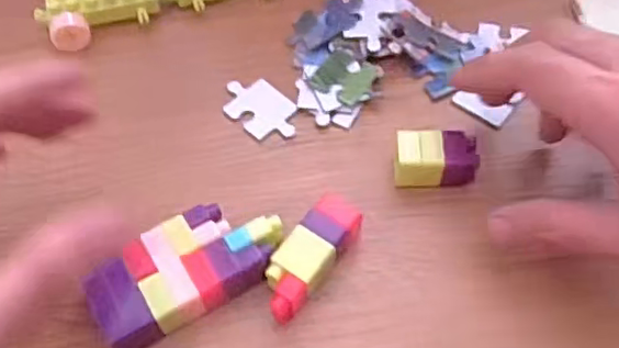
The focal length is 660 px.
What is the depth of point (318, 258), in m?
0.272
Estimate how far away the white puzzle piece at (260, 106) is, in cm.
33.1
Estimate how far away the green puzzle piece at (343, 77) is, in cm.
33.4
